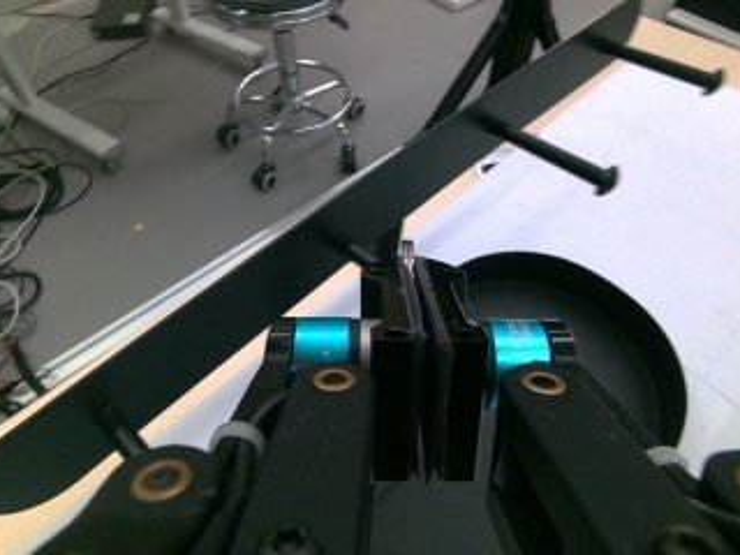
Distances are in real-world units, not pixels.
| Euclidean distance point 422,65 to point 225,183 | 2.6 feet |
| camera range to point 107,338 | 3.4 feet |
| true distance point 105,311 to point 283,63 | 2.4 feet |
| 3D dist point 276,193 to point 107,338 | 1.8 feet |
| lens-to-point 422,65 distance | 5.4 feet |
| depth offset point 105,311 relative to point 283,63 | -0.6 feet |
